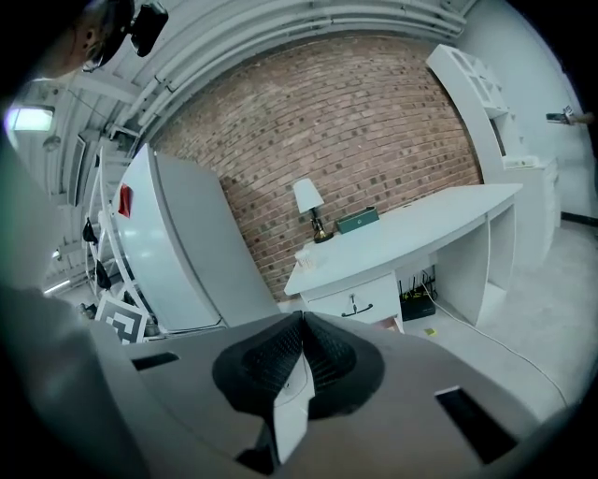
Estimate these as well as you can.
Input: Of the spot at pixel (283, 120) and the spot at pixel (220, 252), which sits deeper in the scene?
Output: spot at pixel (283, 120)
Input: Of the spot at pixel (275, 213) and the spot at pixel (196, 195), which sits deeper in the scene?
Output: spot at pixel (275, 213)
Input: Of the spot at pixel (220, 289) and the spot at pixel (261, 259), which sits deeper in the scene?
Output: spot at pixel (261, 259)
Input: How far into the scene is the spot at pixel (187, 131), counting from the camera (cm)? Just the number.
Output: 94.9
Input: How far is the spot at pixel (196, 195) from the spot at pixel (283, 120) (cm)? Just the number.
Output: 82.8
